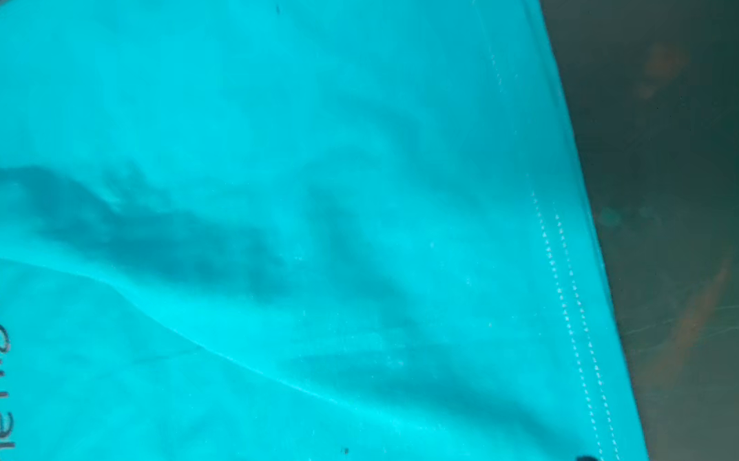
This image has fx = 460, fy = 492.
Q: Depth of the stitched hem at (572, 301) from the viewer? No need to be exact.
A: 17 cm.
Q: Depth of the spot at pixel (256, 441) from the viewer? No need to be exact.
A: 20 cm.
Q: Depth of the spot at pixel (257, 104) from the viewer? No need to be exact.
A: 20 cm.
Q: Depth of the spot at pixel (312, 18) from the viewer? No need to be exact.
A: 19 cm.
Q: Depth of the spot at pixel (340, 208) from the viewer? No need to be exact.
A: 19 cm.
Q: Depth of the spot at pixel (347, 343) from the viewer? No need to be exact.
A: 19 cm.
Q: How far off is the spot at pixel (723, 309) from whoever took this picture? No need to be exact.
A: 16 cm.
